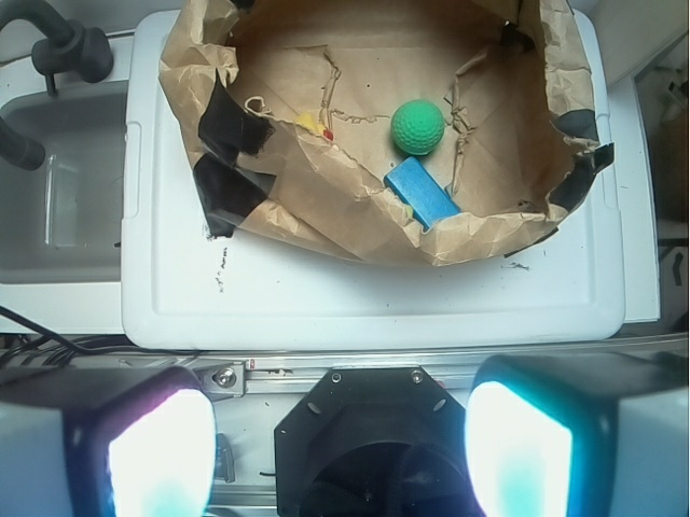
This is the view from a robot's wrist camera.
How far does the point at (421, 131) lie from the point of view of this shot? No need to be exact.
26 cm.
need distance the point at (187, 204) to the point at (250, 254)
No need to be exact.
7 cm.
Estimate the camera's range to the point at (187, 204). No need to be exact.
30 cm.
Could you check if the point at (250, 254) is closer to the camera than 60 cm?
Yes.
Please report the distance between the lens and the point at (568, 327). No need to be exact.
28 cm.
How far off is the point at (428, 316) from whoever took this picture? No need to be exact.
28 cm.
